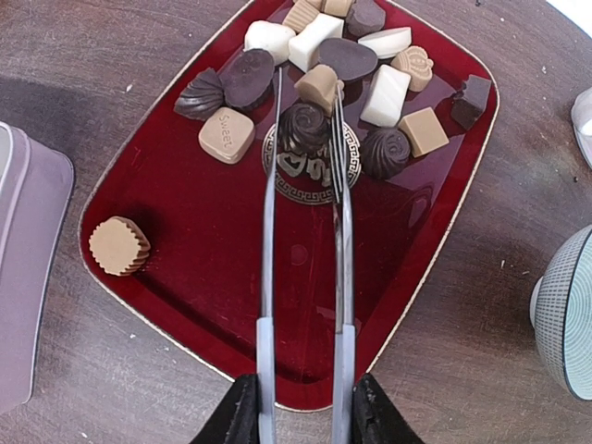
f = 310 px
Question: In the image, to point at the red tray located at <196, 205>, up or down for the end effector?
Answer: up

Question: How should I move — left/right, up/down — so the gripper aims at the round tan chocolate located at <120, 247>, in mm?
Answer: 90 millimetres left, 20 millimetres up

Question: How far are you from the dark chocolate located at <200, 99>? Measure from the fingertips. (in mm)
Answer: about 137 millimetres

Question: Moving forward 100 millimetres along where it's aimed, does the hand stay short of the round tan chocolate located at <120, 247>? (Y/N)
Answer: N

Question: How far is the red tray beyond where the jaws currently end, along the gripper axis, in mm?
Answer: about 88 millimetres

Question: How far do I shift left or right to line up with the red tray, in mm?
Answer: 57 millimetres left

